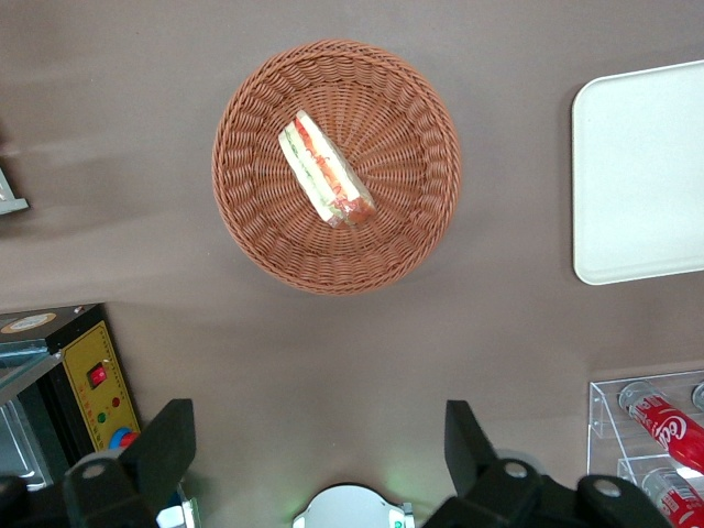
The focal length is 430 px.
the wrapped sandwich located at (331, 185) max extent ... 0.142 m
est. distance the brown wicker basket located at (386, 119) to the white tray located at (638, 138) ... 0.318 m
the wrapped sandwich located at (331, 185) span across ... 0.056 m
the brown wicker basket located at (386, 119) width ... 0.288 m
